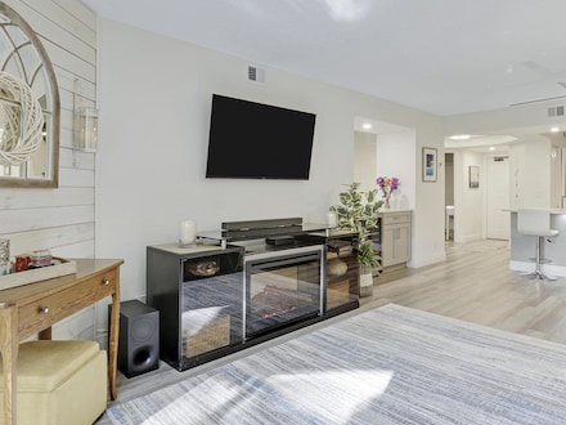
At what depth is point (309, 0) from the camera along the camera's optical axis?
2.63 m

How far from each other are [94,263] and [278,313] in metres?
1.64

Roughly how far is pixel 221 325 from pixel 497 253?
20.8 feet

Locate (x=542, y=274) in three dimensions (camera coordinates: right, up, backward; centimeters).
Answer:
(364, -88, -542)

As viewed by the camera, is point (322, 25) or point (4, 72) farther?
point (322, 25)

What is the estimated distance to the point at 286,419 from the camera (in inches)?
88.1

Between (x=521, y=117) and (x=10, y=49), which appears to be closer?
(x=10, y=49)

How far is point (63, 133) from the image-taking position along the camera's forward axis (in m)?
2.69

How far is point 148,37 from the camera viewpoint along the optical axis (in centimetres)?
325

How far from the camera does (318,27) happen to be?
10.1ft

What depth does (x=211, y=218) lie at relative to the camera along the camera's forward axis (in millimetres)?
3743

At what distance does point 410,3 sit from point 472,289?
12.0ft

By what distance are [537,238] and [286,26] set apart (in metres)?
4.70

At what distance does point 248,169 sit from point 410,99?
286 centimetres

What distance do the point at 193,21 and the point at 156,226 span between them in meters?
1.61

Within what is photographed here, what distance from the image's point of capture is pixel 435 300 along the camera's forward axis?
173 inches

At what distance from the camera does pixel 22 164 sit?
7.50 ft

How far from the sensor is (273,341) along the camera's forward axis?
336cm

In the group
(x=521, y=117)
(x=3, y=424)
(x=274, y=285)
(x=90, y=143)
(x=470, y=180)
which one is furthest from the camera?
(x=470, y=180)

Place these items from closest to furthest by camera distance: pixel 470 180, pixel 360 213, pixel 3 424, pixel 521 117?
1. pixel 3 424
2. pixel 360 213
3. pixel 521 117
4. pixel 470 180

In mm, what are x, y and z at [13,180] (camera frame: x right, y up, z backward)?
(-1384, 169, -2226)

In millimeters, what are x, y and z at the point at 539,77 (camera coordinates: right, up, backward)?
(2859, 1496, -4194)

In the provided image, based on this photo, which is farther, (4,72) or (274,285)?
(274,285)
